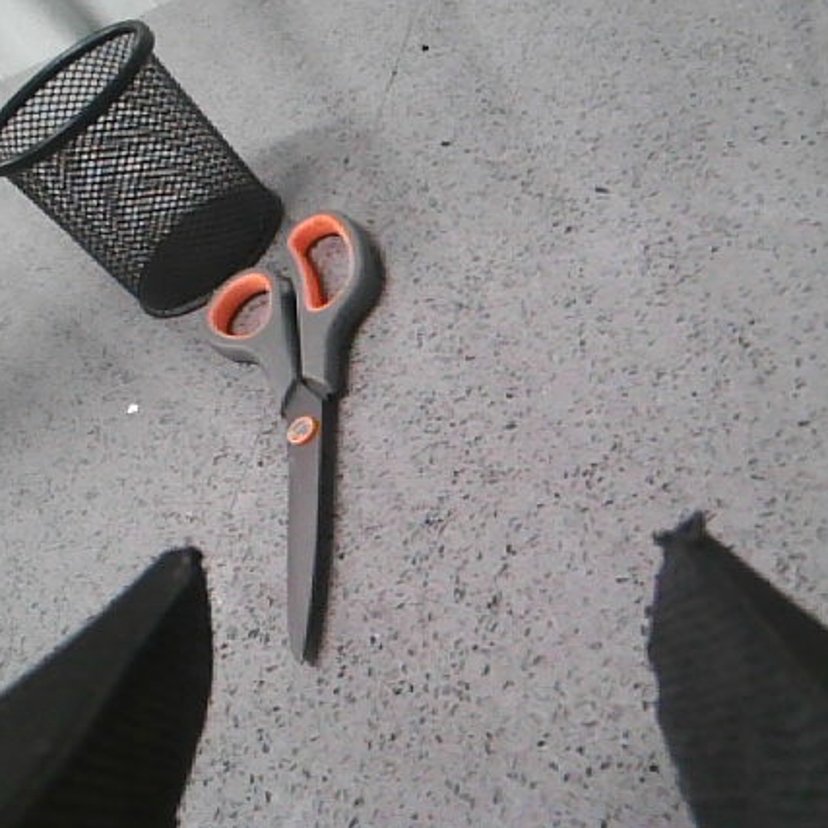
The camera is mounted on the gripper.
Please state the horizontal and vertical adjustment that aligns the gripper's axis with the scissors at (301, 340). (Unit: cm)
left by 4.7 centimetres / down by 4.9 centimetres
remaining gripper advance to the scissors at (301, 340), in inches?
~9.2 inches
